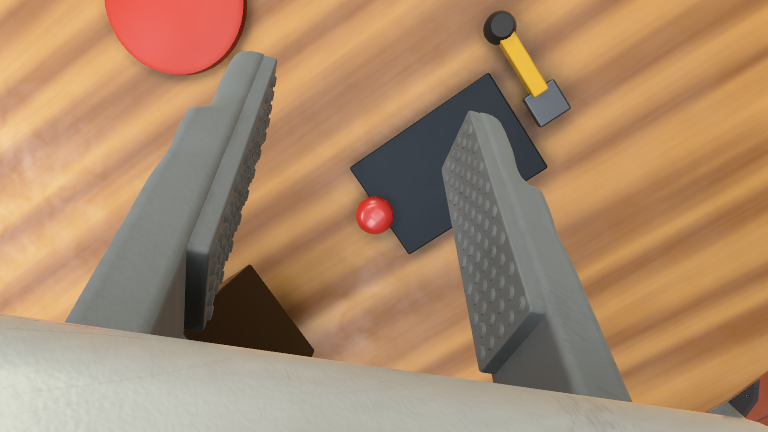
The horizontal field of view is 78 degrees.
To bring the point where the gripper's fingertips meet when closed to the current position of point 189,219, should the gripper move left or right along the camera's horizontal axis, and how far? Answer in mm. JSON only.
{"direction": "left", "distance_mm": 25}

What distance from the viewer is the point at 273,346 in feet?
1.237

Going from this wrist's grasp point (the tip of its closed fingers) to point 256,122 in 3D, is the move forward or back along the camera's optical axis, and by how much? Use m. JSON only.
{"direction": "back", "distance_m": 0.041}

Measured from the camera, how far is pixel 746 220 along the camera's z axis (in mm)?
431

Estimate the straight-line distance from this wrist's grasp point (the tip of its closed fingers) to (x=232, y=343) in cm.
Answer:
24.9

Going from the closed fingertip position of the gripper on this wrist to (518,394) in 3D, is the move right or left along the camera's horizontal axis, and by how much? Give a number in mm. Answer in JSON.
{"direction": "right", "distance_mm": 20}

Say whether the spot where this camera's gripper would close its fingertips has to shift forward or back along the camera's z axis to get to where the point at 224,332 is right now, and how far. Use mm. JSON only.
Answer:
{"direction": "forward", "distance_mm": 190}

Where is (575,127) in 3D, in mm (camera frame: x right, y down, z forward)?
(172, -80, 425)

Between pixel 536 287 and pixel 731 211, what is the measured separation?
0.448 meters

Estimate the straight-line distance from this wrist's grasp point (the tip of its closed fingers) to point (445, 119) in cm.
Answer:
29.0

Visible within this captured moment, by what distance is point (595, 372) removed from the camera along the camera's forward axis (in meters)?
0.074

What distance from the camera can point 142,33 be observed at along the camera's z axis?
0.426m

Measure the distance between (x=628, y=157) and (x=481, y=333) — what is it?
39.4cm

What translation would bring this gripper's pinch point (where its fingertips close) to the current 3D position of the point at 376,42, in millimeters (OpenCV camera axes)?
(-2, -121, 281)

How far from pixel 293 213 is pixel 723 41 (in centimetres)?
40.8

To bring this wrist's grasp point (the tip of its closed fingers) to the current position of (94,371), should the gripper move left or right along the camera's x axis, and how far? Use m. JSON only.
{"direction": "left", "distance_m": 0.020}

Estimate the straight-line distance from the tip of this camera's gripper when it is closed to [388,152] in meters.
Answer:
0.290

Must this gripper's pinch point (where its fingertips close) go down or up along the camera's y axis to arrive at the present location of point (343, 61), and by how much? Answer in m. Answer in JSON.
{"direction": "up", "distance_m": 0.106}

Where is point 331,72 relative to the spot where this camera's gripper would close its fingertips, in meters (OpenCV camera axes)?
(-0.043, -0.097, 0.290)

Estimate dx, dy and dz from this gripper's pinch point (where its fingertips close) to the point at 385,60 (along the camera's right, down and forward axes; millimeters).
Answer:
(6, -106, 284)
